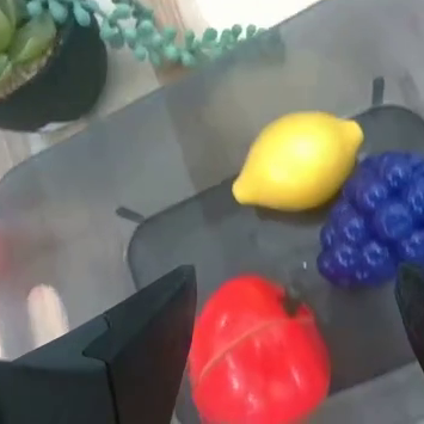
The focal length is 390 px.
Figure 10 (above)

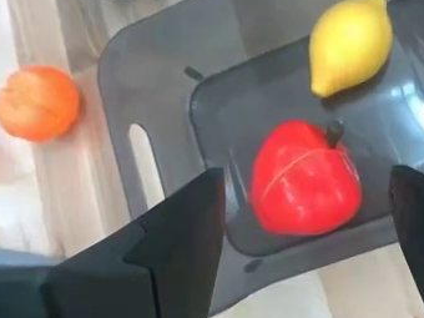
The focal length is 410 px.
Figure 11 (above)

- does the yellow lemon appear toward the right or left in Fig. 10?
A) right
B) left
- A
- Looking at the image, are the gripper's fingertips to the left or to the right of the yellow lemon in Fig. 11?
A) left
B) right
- A
